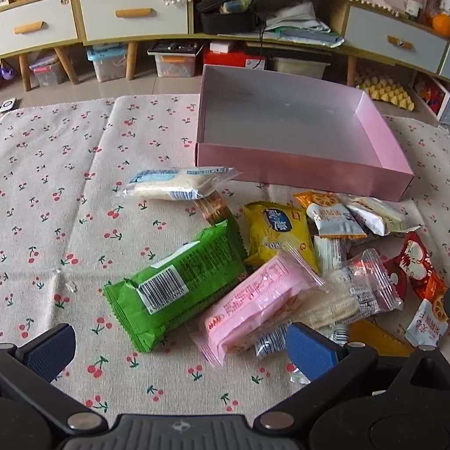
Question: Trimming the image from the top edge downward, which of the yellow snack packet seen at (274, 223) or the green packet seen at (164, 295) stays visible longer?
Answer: The green packet.

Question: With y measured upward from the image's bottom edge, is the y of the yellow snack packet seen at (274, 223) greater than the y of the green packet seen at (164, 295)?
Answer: Yes.

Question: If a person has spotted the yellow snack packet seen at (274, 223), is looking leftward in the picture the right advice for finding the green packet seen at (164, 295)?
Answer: Yes.

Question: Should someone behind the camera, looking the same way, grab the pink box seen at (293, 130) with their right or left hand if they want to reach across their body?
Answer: Left.

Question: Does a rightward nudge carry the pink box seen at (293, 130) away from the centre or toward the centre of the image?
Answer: Away from the centre.

